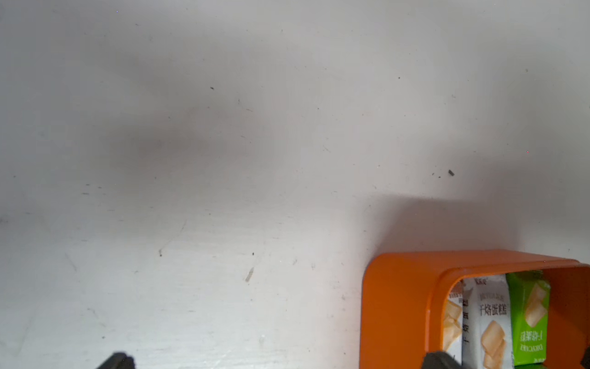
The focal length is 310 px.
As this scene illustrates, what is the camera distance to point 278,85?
0.627 ft

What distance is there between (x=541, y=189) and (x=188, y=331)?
13.87 inches

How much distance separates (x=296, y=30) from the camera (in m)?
0.198

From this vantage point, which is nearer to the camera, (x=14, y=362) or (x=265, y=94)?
(x=14, y=362)

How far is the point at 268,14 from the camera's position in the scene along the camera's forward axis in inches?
7.46

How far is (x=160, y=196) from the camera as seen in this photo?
0.515 feet

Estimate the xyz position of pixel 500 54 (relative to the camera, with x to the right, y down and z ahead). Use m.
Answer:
(0.191, -0.113, 0.299)

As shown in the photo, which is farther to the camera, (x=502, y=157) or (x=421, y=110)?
(x=502, y=157)

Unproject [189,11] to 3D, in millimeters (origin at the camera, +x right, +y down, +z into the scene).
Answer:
(-58, -88, 167)

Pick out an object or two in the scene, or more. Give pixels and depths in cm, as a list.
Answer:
- orange wall [394, 325]: 18.7 cm

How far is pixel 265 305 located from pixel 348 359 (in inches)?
2.89

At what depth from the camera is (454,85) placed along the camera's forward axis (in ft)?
0.878

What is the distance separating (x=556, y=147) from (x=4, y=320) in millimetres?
463

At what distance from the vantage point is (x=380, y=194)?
226 millimetres

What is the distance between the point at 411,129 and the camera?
0.242 m

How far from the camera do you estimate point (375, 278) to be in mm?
208

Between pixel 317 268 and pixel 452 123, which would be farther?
pixel 452 123

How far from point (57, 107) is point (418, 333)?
0.210 meters
